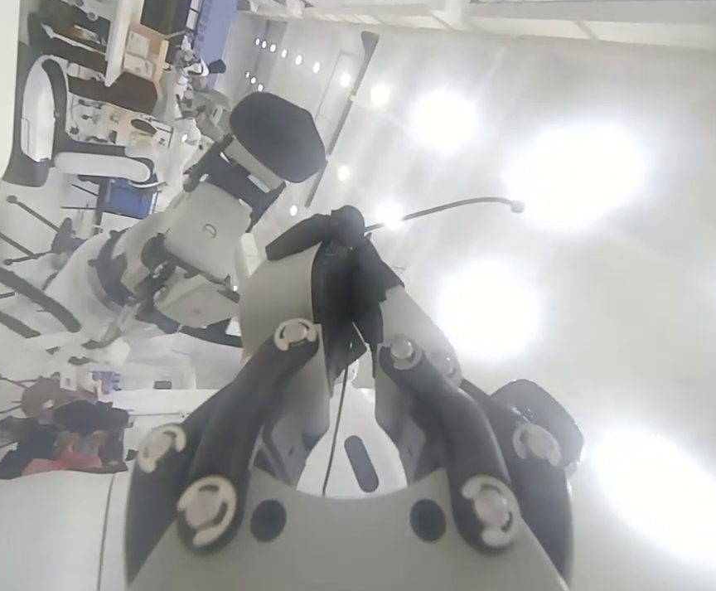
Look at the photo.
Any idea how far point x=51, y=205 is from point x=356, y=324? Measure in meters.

4.33 m

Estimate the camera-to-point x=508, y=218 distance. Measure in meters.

4.16 m

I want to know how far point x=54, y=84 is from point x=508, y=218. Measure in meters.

4.08 m

